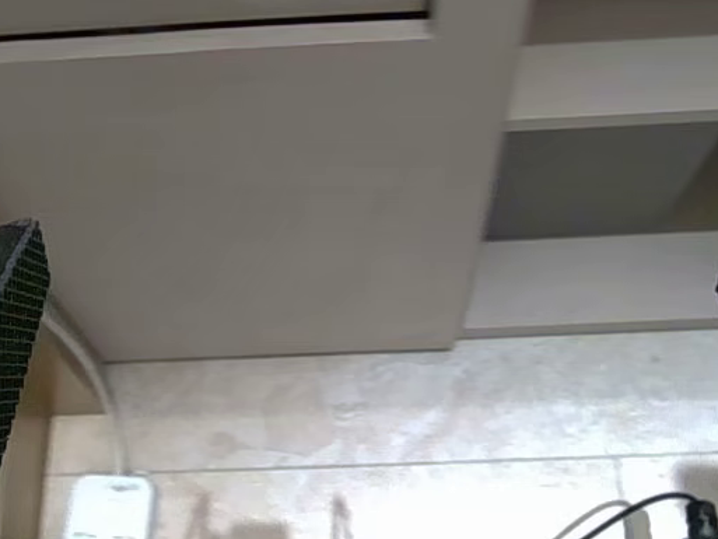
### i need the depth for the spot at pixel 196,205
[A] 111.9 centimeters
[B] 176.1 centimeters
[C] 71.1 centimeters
C

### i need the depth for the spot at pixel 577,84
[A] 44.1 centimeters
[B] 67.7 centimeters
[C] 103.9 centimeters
B

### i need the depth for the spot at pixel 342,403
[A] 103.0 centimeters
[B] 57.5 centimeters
A

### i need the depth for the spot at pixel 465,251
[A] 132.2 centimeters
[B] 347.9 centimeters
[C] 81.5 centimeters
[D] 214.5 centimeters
C

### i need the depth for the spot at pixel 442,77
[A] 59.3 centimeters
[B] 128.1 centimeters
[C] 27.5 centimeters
A

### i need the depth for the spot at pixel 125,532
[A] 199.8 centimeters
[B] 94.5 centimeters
B

